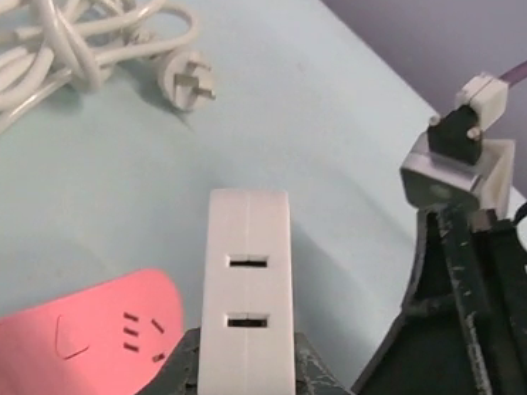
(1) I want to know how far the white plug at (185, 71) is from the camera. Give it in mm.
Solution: Its depth is about 359 mm.
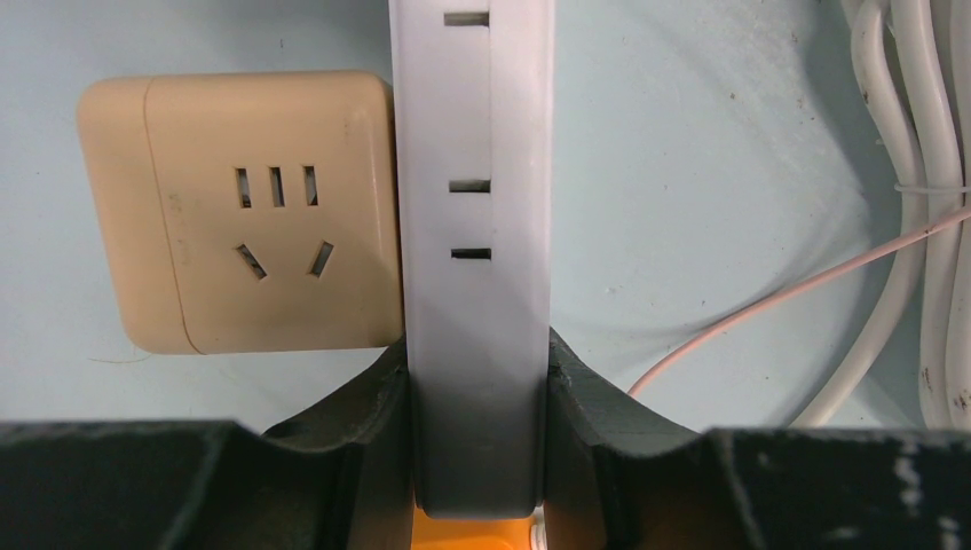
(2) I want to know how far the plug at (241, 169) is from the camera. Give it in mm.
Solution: Its depth is about 93 mm.
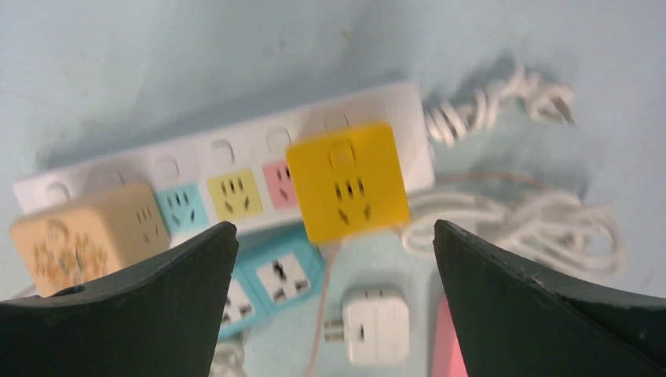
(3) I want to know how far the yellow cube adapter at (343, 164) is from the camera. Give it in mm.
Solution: Its depth is about 181 mm.
